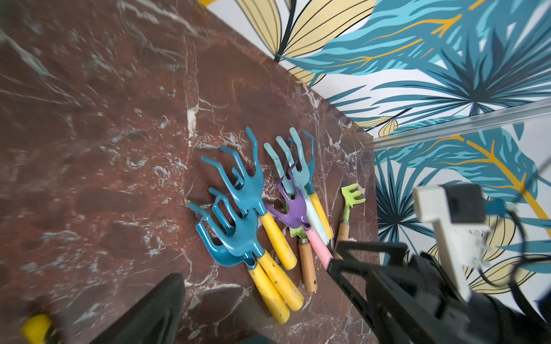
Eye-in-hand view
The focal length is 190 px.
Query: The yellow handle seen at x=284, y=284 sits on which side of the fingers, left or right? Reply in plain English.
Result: Right!
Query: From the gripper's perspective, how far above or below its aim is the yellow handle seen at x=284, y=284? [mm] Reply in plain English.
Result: 179 millimetres down.
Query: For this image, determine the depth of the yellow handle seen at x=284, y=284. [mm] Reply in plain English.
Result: I'd say 283 millimetres.
